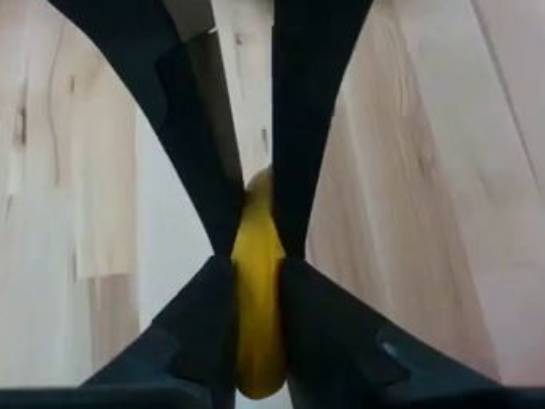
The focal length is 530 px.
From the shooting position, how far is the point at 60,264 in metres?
0.30

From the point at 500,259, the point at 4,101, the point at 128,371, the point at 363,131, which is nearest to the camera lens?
the point at 128,371

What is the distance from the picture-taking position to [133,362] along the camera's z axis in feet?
0.21

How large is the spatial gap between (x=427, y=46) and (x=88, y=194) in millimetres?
226

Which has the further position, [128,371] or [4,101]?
[4,101]

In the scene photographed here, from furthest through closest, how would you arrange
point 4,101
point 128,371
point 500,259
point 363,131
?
1. point 4,101
2. point 363,131
3. point 500,259
4. point 128,371

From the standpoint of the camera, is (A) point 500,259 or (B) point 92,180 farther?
(B) point 92,180

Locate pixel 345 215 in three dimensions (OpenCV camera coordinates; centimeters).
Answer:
(3.9, 0.6, 29.2)

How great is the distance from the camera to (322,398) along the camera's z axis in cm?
7.8

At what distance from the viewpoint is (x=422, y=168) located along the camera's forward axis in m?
0.30

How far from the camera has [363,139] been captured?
1.012 feet

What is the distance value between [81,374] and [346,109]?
0.697 ft

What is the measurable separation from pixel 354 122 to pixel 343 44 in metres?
0.22

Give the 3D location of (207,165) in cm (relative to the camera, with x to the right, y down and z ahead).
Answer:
(-1.4, -0.8, 10.8)

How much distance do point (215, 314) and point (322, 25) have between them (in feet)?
0.17

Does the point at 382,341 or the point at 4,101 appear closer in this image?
the point at 382,341

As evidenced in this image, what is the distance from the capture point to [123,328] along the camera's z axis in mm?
281

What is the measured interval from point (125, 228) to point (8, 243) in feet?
0.25

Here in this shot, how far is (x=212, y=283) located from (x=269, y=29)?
28.5 cm

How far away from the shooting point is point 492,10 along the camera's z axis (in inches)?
13.04

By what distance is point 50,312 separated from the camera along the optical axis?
0.946 feet

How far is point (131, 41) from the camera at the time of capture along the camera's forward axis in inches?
3.72

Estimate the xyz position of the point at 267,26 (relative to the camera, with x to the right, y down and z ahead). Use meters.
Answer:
(-0.004, -0.117, 0.345)
